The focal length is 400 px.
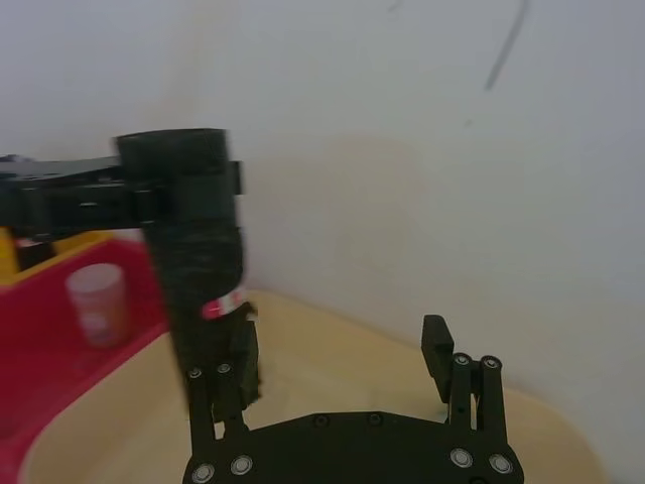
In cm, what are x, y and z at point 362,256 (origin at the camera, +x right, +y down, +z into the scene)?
(3.5, 1.3, 37.0)

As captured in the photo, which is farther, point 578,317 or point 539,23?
point 578,317

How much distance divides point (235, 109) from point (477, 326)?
29.1 centimetres

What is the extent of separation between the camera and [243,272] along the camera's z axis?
7.87 inches

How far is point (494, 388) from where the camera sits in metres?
0.139

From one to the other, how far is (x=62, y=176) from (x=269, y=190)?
234mm

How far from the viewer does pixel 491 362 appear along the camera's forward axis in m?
0.149

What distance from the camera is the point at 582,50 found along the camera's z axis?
0.741 feet

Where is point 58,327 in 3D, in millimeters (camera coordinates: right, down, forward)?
(-294, 94, 435)

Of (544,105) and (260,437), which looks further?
(544,105)

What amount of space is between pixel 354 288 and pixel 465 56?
222 mm

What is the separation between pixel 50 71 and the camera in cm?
44.7

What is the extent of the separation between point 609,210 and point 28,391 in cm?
50.1

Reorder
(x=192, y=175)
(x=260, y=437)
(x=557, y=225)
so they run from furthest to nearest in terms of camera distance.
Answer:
(x=557, y=225)
(x=192, y=175)
(x=260, y=437)

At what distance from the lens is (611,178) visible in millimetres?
248

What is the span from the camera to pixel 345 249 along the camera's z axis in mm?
376

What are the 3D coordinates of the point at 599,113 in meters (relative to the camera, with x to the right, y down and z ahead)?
(0.165, -0.077, 0.235)

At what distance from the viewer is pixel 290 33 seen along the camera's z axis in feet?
1.006

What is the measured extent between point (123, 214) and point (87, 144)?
15.21 inches

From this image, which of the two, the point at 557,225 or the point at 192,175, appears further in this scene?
the point at 557,225

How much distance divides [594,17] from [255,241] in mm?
327

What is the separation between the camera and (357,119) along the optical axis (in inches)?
12.35

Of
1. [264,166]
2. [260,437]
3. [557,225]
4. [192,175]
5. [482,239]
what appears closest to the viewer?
[260,437]
